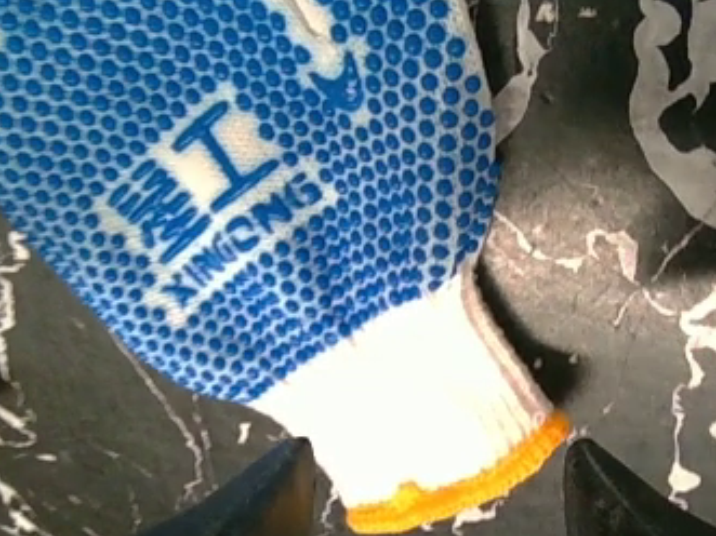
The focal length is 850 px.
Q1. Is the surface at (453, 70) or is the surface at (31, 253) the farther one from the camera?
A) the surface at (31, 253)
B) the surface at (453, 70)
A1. A)

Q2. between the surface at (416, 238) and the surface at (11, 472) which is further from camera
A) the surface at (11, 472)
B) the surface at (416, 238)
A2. A)

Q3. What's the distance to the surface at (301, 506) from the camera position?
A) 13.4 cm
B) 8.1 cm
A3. A)

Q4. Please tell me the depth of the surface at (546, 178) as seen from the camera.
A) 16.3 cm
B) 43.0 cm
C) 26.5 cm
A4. A)

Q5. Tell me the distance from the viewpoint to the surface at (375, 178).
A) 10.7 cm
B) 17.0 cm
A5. B)

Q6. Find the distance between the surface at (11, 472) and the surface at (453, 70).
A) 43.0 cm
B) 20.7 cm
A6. B)

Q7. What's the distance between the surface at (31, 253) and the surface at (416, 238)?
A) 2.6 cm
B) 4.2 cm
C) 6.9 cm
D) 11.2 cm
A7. D)

